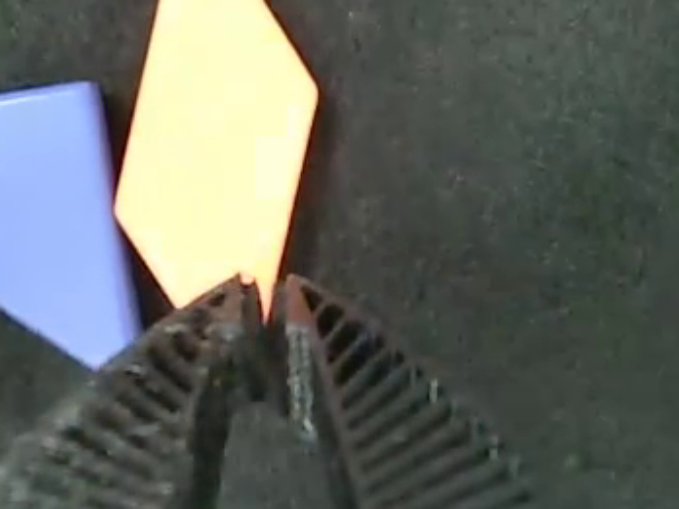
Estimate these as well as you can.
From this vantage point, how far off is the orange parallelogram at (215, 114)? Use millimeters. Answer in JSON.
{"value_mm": 134}
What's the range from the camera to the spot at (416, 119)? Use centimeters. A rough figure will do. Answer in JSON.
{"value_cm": 14}
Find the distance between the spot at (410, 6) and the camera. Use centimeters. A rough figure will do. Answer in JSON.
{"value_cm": 14}
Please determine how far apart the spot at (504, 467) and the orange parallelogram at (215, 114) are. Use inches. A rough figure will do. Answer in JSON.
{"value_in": 3}
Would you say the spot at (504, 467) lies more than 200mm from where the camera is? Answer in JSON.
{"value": false}
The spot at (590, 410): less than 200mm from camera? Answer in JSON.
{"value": true}
